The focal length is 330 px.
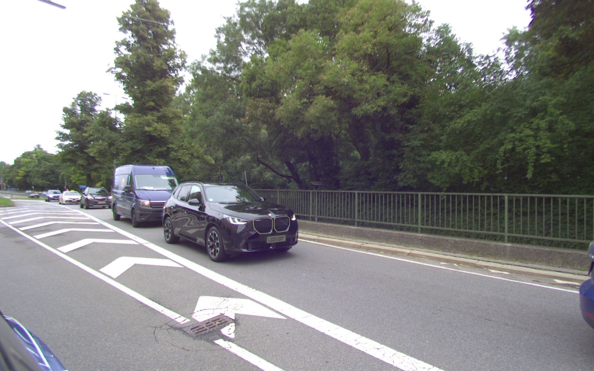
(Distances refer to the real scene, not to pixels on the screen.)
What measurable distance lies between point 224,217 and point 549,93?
1058 centimetres

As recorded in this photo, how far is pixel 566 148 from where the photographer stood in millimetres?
10999

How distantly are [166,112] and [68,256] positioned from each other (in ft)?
93.7

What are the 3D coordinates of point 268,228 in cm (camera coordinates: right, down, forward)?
(-58, 87, 676)

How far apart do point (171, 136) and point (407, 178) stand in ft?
87.9

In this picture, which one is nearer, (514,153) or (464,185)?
(514,153)

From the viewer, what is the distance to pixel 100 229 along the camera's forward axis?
40.4 ft

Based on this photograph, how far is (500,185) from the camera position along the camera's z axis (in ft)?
39.3

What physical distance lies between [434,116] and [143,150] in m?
28.2

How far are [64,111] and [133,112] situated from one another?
2451 cm

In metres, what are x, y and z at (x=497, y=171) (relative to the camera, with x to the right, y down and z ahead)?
(7.28, -0.47, 11.88)

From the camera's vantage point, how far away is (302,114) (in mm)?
13846

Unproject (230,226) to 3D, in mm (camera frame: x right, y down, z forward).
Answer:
(-1291, 776, 6298)

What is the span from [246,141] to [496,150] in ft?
47.6

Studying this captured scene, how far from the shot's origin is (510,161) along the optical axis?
475 inches

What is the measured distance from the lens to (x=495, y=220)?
12.3 metres

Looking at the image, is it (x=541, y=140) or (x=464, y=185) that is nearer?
(x=541, y=140)

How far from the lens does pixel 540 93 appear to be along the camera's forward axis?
1042 cm

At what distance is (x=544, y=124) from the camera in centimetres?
961

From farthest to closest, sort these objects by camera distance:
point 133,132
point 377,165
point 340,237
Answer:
point 133,132 → point 377,165 → point 340,237

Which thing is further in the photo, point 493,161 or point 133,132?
point 133,132

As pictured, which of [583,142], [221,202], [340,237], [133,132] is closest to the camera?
[221,202]

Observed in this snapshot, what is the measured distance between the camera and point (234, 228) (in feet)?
20.7
